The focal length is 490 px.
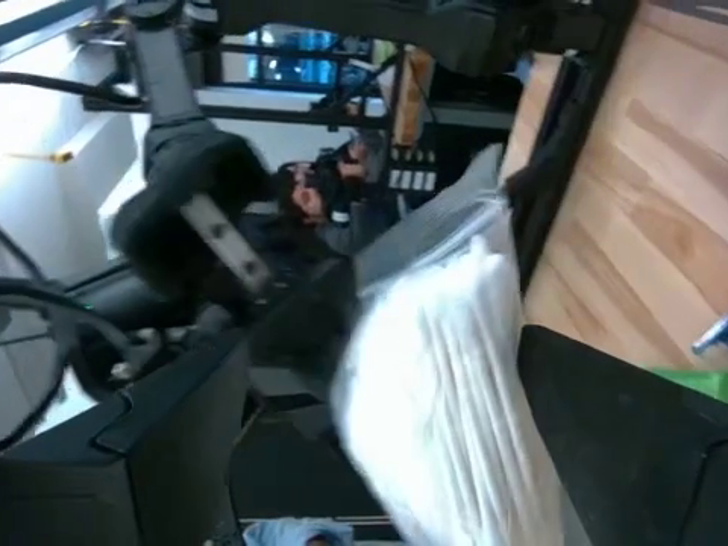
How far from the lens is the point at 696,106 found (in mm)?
374

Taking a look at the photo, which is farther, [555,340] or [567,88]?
[567,88]

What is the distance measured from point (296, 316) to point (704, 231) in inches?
12.80

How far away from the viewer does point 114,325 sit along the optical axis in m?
0.248

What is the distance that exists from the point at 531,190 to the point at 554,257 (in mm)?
83

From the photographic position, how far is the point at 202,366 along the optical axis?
3.33 inches

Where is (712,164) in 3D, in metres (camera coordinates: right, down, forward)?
(0.248, -0.077, 0.358)

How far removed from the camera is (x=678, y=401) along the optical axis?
0.234ft

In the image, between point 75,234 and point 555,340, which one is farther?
point 75,234

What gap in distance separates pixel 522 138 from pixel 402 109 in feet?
3.157

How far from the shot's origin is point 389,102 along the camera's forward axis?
1685 millimetres

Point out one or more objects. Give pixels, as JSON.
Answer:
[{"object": "packet", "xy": [442, 364]}]

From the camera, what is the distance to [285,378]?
0.190 metres

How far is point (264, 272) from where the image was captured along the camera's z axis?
19.2 cm

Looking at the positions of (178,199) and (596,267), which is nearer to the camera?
(178,199)

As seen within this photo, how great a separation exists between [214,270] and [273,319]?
0.099ft

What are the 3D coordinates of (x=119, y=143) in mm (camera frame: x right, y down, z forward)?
(-1886, -998, 3723)

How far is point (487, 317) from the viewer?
0.116 metres
